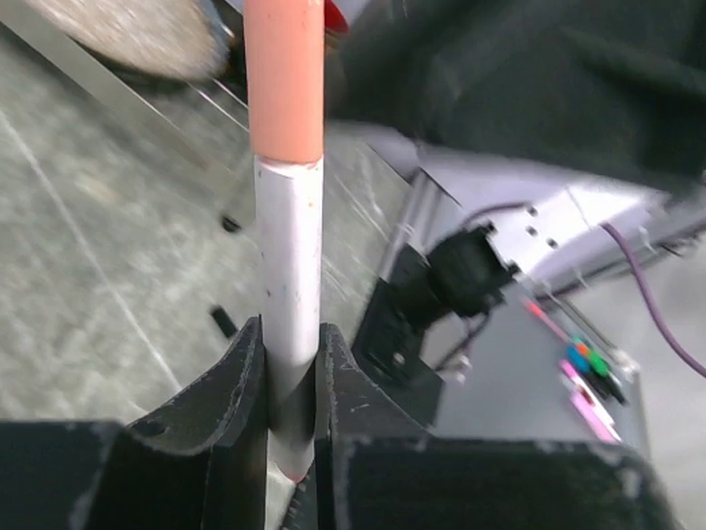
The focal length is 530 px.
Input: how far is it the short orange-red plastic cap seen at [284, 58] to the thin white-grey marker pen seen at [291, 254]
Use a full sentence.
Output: As the crow flies, the short orange-red plastic cap seen at [284, 58] to the thin white-grey marker pen seen at [291, 254] is 34 mm.
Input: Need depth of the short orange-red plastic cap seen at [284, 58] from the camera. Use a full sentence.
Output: Seen from the camera, the short orange-red plastic cap seen at [284, 58] lies at a depth of 78 mm.
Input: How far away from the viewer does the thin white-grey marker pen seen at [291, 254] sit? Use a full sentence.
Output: From where the picture was taken, the thin white-grey marker pen seen at [291, 254] is about 97 mm away.
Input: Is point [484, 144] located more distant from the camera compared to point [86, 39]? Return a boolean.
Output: False
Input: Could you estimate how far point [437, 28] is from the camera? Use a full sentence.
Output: From where the picture was taken, point [437, 28] is about 117 mm away.
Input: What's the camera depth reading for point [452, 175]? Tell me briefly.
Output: The camera sees point [452, 175] at a depth of 846 mm.
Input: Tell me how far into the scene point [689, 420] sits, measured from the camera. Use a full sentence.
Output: Relative to the camera, point [689, 420] sits at a depth of 1110 mm.
